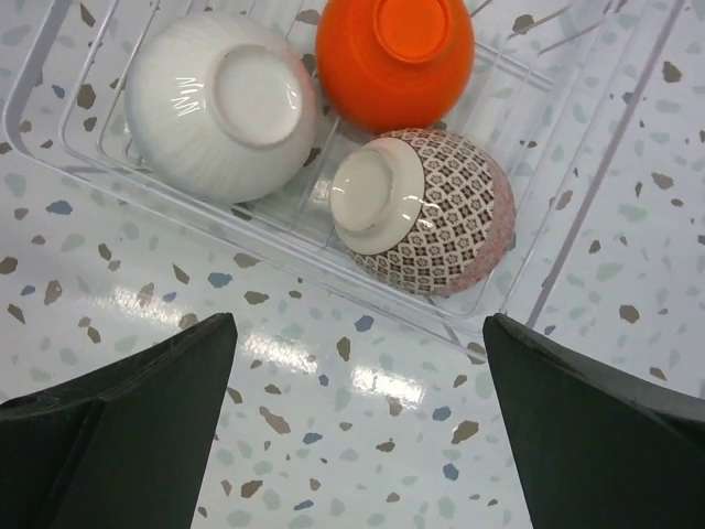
Question: How far should you strafe to line up with the orange bowl at <394, 57> (inches)? Use a full sentence.
Answer: The left-right offset of the orange bowl at <394, 57> with respect to the end effector is 0.8 in to the right.

Question: how far are the fingertips from the patterned bowl at <422, 203> (inches)? Use a full sentence.
Answer: The patterned bowl at <422, 203> is located 4.8 in from the end effector's fingertips.

Question: The orange bowl at <394, 57>: still ahead of the fingertips after they advance 3 in in the direction they face?
Answer: Yes.

